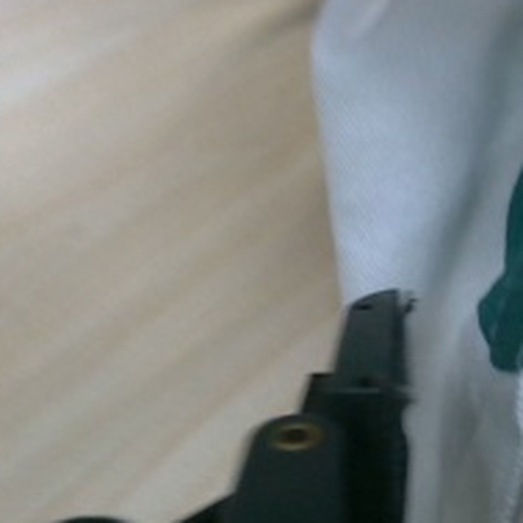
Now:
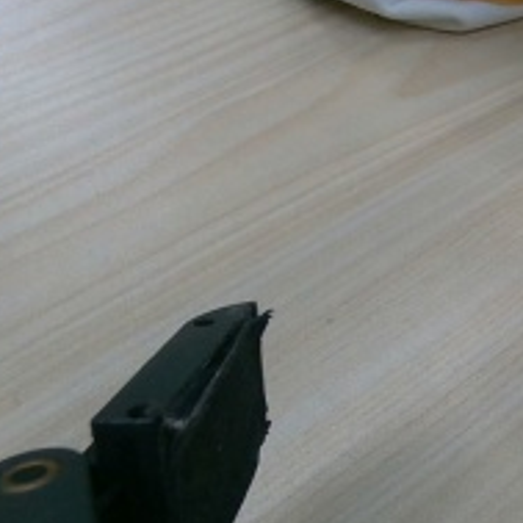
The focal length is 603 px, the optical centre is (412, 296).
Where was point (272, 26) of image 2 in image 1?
out of view
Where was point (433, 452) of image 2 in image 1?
out of view
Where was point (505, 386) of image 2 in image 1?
out of view
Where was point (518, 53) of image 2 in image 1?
out of view
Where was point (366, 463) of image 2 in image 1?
out of view
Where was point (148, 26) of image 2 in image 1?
out of view
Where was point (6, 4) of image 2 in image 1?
out of view
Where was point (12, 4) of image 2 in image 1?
out of view
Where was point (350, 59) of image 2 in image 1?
out of view
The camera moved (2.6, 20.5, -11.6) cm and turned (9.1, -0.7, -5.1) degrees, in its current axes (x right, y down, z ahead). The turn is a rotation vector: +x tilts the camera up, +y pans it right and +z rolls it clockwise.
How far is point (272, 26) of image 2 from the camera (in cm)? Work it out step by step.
Match in image 1: out of view, so can't triangulate
Depth by eye ~ 22.1 cm
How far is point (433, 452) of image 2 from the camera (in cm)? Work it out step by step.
Match in image 1: out of view, so can't triangulate
Depth by eye ~ 14.4 cm
